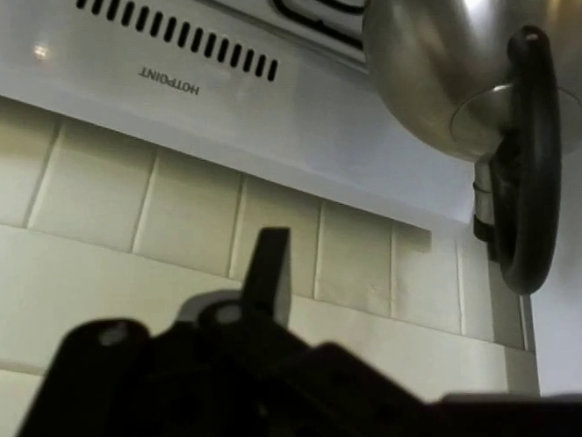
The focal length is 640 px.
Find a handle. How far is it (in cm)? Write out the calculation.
Position in the image: (527, 156)
Edges: (525, 26), (525, 294)
Size in pixels = 294 - 26 = 268 px
Real size ≈ 13.8 cm
Depth = focal length × real size / size in pixels = 640 × 13.8 / 268 = 33.0 cm
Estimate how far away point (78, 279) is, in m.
0.483
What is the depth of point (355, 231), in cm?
63.1
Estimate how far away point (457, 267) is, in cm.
67.4
